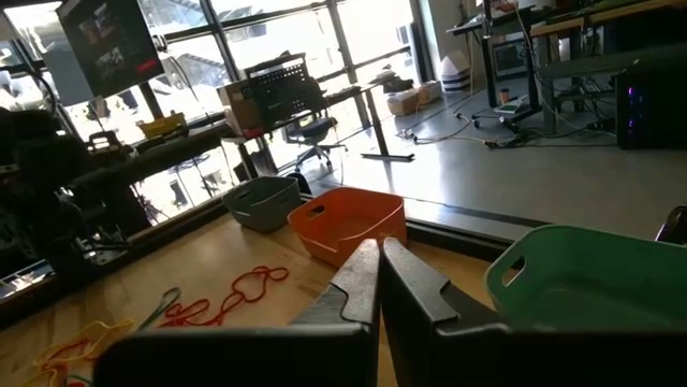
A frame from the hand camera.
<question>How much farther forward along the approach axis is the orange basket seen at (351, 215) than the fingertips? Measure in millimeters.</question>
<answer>376 mm</answer>
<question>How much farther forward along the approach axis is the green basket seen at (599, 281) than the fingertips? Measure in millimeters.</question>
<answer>136 mm</answer>
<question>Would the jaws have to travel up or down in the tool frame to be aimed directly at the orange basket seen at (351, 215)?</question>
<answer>down</answer>
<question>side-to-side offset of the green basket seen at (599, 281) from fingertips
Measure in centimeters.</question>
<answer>right: 18.6 cm</answer>
